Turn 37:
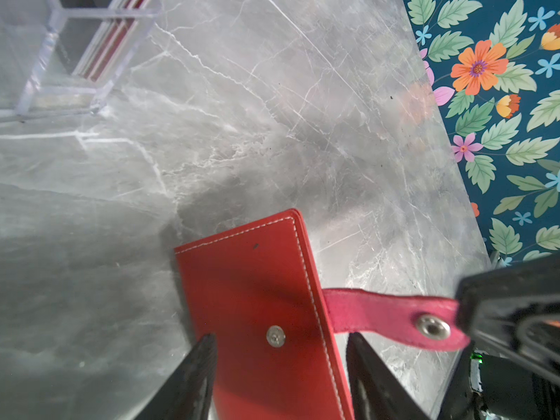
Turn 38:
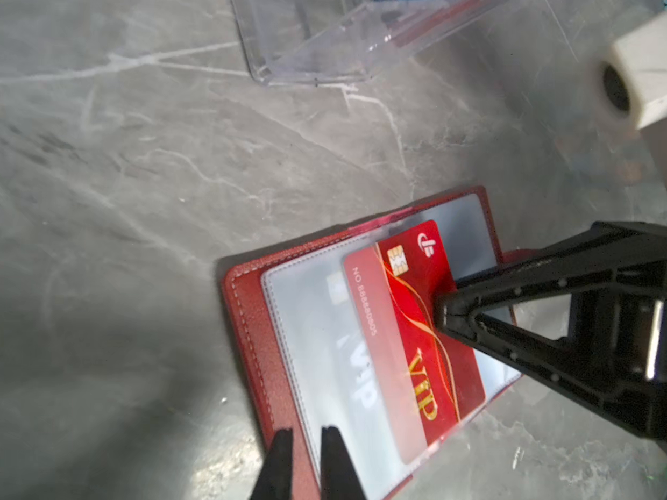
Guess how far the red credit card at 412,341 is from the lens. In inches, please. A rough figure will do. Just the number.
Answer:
7
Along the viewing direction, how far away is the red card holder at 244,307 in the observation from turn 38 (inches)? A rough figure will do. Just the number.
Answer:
5
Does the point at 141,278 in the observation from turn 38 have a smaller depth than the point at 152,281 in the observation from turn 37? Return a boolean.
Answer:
true
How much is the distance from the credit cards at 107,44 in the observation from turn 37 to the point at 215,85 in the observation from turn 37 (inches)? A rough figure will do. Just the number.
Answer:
4
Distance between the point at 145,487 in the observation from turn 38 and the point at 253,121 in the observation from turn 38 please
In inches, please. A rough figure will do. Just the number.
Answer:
5
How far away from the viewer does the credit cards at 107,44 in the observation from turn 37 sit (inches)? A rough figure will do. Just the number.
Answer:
4
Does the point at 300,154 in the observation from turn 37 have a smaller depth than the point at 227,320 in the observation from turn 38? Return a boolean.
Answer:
false
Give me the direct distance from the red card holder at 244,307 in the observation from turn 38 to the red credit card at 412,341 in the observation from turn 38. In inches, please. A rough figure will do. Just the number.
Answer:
3
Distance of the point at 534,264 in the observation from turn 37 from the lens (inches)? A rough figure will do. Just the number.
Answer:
3
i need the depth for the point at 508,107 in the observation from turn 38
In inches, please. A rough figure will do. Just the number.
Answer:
10
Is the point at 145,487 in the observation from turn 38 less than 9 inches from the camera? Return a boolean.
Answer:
true
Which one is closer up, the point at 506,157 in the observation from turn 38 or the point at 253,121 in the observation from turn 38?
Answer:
point at 253,121 in the observation from turn 38
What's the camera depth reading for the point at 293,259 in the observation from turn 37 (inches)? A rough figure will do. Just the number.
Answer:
4
